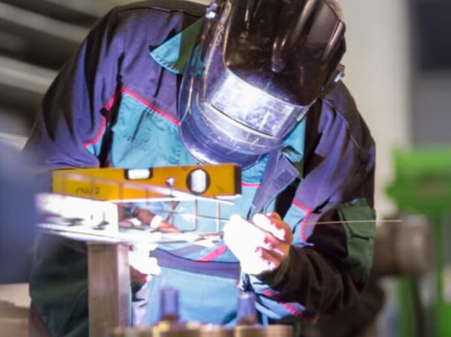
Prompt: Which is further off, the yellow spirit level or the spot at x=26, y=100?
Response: the spot at x=26, y=100

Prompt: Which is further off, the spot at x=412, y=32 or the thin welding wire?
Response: the spot at x=412, y=32

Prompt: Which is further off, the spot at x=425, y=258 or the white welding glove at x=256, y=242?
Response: the spot at x=425, y=258

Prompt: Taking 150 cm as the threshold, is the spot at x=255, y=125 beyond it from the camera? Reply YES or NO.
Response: YES

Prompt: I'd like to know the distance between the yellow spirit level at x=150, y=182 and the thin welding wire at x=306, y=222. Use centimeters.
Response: 65 cm

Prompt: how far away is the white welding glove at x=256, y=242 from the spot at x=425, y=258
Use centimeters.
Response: 140 cm

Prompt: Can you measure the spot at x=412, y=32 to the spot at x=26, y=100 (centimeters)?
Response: 128 cm

